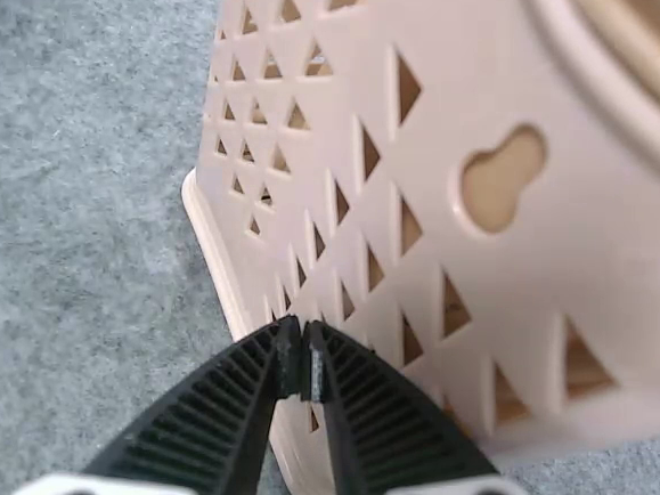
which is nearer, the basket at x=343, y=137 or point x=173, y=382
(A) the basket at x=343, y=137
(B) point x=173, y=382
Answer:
(A)
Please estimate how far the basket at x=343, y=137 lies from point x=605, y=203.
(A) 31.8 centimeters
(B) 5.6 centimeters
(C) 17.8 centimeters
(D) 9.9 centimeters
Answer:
(B)
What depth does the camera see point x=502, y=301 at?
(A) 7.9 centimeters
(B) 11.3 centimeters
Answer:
(A)
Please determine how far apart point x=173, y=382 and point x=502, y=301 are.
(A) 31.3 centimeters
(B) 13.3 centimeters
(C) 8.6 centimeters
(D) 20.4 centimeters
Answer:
(B)
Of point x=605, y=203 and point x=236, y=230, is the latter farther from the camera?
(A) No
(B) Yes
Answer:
(B)
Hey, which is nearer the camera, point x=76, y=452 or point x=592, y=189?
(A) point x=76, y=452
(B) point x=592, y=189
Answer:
(B)
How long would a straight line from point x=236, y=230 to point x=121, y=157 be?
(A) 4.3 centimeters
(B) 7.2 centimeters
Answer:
(B)
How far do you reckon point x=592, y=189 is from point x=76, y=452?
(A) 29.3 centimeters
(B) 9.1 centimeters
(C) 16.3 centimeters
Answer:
(C)
